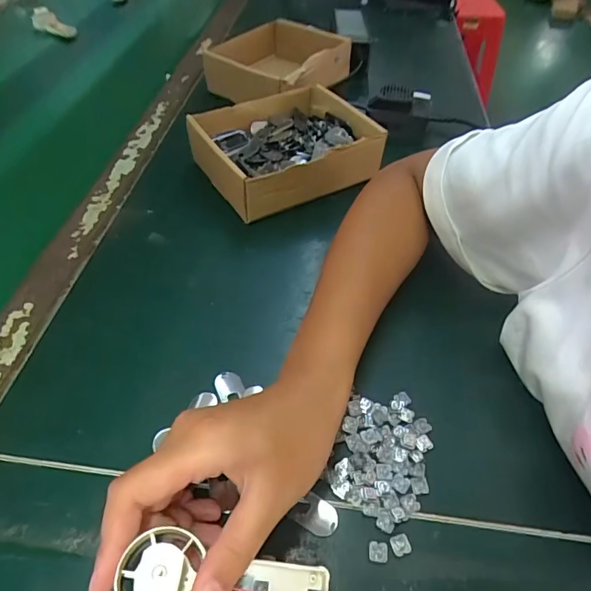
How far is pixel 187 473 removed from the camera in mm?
201

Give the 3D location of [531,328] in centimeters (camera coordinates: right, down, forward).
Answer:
(15.8, 2.2, 30.1)

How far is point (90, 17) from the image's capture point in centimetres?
101.2

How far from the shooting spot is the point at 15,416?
0.302 meters

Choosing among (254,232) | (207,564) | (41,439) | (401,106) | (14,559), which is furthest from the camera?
(401,106)

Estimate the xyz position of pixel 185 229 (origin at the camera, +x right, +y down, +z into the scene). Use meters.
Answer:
(-0.107, -0.064, 0.438)

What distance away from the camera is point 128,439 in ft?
0.956

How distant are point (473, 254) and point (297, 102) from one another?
1.011 ft

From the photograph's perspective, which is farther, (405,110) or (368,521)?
(405,110)

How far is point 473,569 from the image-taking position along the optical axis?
24.8 cm

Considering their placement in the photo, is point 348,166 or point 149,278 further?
point 348,166

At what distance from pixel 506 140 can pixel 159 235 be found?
0.300 m

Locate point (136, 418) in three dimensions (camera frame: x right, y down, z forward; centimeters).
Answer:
(-10.7, 8.3, 30.1)

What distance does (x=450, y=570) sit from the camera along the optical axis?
247 millimetres

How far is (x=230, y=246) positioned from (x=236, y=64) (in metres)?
0.276

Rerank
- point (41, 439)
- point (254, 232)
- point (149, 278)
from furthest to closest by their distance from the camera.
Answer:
point (254, 232) → point (149, 278) → point (41, 439)

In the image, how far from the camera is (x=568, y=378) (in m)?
0.271

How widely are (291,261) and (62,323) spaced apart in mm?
196

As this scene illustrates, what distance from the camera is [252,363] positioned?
33.3 centimetres

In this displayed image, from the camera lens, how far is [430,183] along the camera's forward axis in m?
0.338

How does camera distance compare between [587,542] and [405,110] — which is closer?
[587,542]

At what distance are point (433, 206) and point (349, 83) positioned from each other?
41.4 centimetres
